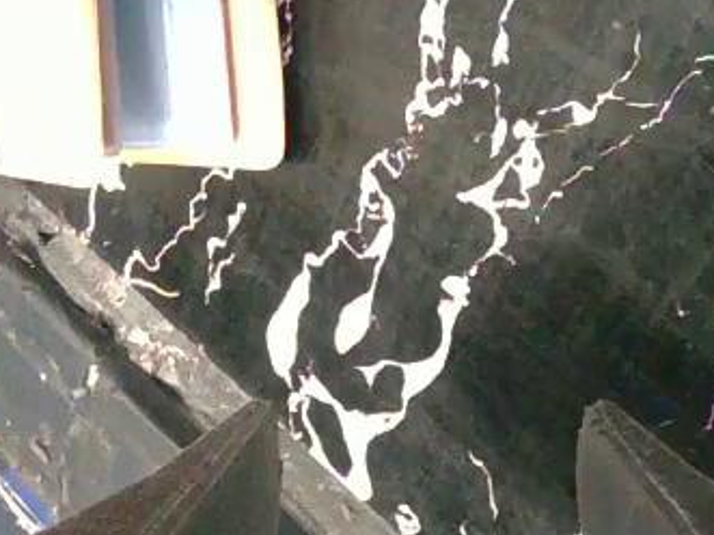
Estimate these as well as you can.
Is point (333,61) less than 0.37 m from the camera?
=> Yep
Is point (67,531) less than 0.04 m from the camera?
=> Nope
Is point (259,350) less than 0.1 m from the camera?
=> Nope
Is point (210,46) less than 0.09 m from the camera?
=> Nope
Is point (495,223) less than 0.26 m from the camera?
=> Yep
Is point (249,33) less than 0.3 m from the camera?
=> Yep
